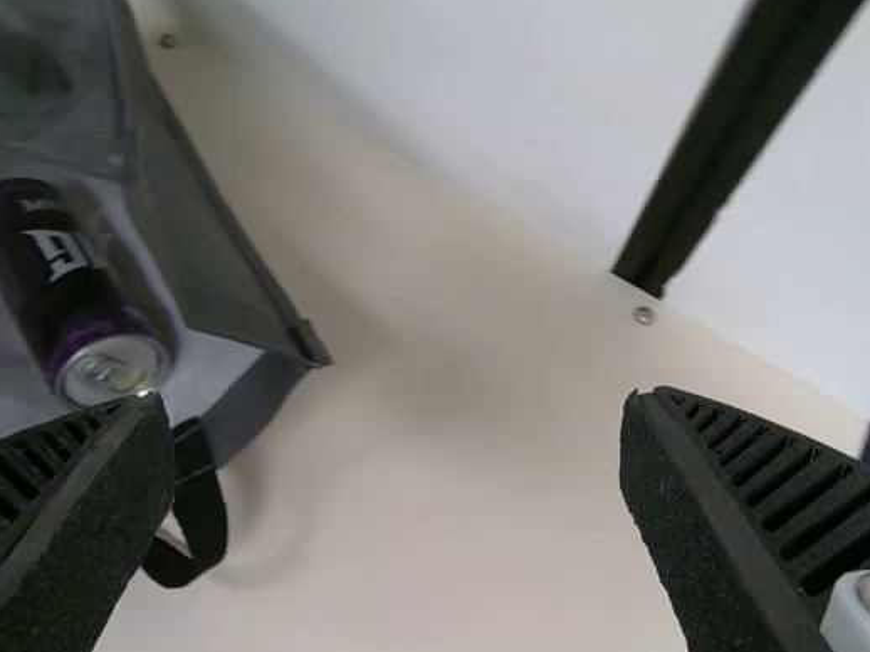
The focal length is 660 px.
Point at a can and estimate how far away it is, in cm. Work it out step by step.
Position in the image: (98, 350)
Opposite edges: (19, 324), (101, 267)
Apparent span = √((101 − 19)² + (324 − 267)²) = 100 px
True span ≈ 4.7 cm
Distance = focal length × true span / apparent span = 660 × 4.7 / 100 = 31.0 cm
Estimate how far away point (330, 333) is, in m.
0.421
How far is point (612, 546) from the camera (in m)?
0.374
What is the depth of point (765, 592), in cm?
6.9
